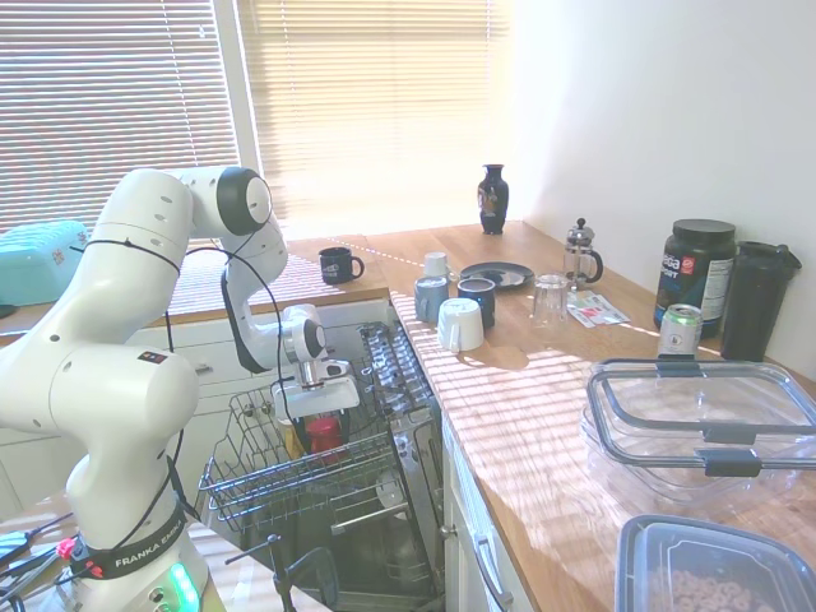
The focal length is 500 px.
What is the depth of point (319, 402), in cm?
115.2
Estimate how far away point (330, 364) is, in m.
1.138
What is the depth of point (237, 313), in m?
0.974
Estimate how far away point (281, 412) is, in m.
1.158
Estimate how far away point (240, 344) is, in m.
1.022
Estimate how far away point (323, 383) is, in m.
1.147
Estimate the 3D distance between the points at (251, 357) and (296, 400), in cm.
17.9
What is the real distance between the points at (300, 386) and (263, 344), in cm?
16.7
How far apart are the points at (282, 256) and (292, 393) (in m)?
0.387
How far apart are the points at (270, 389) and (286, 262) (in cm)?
38.7
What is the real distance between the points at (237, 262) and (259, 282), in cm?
5.4
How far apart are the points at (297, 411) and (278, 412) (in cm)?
4.5
